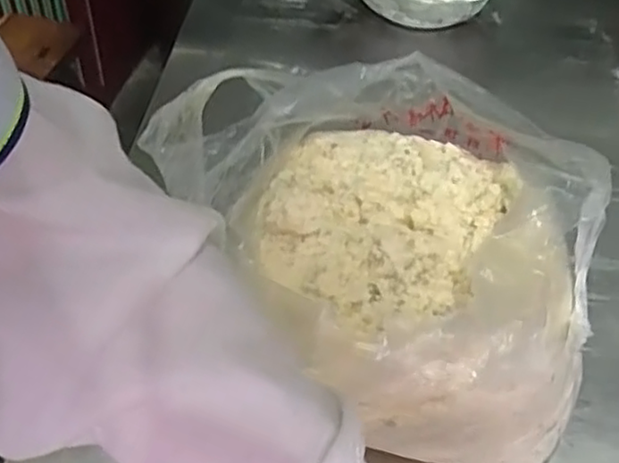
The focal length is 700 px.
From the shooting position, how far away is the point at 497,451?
0.556 meters

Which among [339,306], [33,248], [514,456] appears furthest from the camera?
[514,456]

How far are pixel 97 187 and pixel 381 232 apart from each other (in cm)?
30.0

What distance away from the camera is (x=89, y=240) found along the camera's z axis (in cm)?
27.5

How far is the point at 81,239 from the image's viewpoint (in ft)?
0.899

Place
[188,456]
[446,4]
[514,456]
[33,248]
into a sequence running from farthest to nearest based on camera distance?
1. [446,4]
2. [514,456]
3. [188,456]
4. [33,248]

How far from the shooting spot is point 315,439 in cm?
28.9

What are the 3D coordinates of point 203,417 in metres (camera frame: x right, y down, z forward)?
(-0.041, 0.073, 0.288)

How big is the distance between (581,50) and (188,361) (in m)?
1.043

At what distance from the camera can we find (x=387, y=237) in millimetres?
532

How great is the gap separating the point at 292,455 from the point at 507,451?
1.091ft

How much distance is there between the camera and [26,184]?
262mm

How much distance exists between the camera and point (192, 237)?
0.962 feet

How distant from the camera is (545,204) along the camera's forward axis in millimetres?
490

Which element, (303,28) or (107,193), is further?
(303,28)

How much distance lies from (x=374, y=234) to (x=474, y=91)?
0.155 m

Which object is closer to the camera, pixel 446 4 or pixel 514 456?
pixel 514 456

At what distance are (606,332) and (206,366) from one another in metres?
0.548

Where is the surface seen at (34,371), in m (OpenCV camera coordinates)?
(-0.103, 0.052, 0.279)

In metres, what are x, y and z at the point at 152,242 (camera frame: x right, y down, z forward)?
(-0.062, 0.004, 0.286)

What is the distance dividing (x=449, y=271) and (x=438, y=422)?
0.119m

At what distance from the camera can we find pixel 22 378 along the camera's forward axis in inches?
11.11

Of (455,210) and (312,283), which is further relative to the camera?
(455,210)
